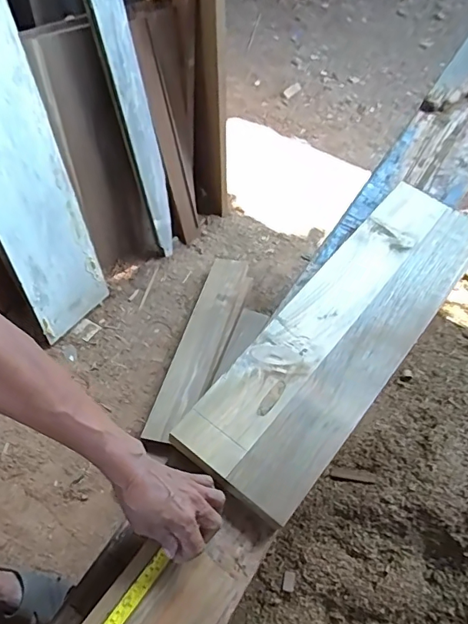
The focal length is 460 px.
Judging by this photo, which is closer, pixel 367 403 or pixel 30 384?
pixel 30 384

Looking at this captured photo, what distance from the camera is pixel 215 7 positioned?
4.310ft

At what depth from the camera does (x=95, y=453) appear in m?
0.456

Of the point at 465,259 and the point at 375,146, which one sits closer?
the point at 465,259

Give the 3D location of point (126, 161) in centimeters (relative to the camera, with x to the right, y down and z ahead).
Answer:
(-34.6, -44.5, 148.7)

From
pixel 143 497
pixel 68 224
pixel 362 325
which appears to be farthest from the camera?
pixel 68 224

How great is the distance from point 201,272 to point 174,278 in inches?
4.11

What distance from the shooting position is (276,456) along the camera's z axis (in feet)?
2.018

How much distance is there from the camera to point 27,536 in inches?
41.41

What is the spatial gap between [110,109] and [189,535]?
1.258m

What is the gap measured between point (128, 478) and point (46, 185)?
1.045 meters

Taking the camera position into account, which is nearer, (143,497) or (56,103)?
(143,497)

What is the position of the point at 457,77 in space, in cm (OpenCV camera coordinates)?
(48.7, -50.6, 122.9)

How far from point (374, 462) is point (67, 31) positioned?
1319mm

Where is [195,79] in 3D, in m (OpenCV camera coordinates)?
(-0.133, -0.673, 1.519)

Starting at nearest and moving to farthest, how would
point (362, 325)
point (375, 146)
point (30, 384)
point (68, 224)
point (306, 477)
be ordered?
point (30, 384) < point (306, 477) < point (362, 325) < point (68, 224) < point (375, 146)

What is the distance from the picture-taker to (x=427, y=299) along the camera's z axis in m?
0.808

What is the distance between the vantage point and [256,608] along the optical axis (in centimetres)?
84.3

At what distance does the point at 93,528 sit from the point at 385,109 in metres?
2.286

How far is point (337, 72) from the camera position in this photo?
2665mm

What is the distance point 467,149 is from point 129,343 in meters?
1.002

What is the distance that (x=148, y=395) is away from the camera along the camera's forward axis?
139.6cm

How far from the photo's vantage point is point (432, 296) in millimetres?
813
